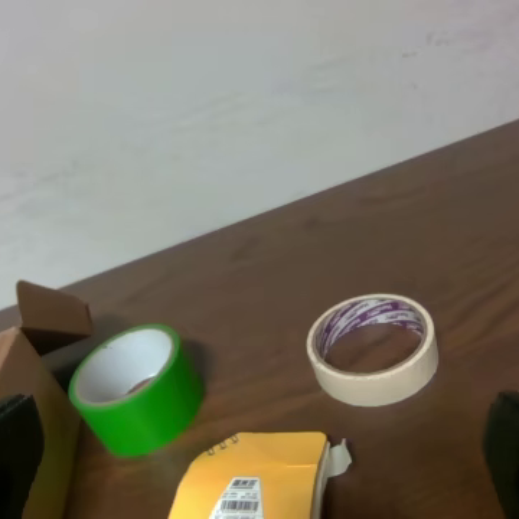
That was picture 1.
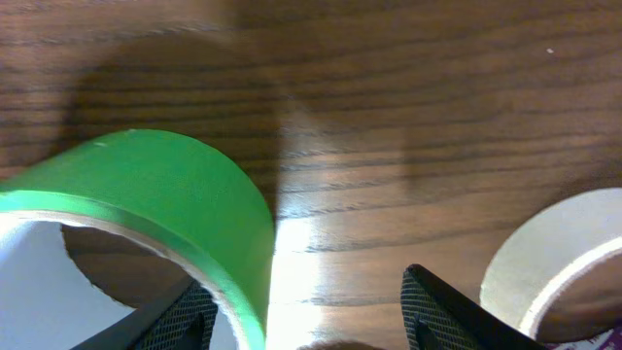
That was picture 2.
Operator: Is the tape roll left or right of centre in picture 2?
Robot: right
